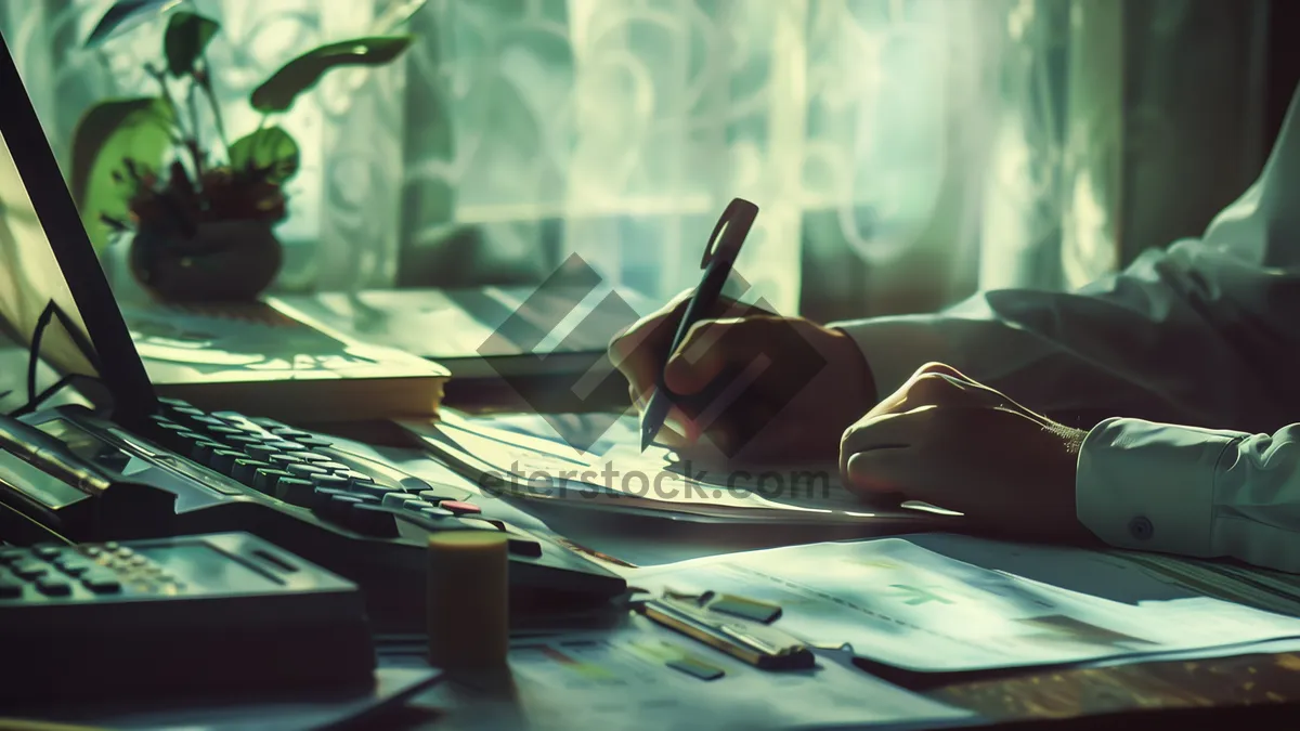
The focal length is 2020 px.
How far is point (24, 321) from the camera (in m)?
0.952
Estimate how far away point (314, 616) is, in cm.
70.3
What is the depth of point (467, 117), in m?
1.811
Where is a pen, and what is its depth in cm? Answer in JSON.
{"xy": [701, 302], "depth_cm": 109.9}
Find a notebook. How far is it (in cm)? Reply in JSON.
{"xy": [278, 366], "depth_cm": 112.5}
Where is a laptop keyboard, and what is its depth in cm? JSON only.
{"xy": [320, 478], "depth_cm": 83.4}
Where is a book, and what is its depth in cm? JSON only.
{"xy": [482, 324], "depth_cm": 135.6}
